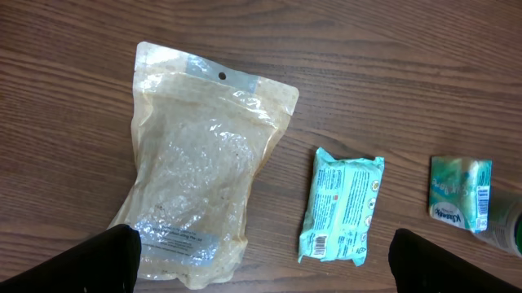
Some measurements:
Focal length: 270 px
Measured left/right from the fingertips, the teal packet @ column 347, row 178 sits 8.9 cm to the right.
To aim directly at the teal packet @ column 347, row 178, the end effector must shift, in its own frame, down.
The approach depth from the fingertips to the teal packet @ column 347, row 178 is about 16.3 cm.
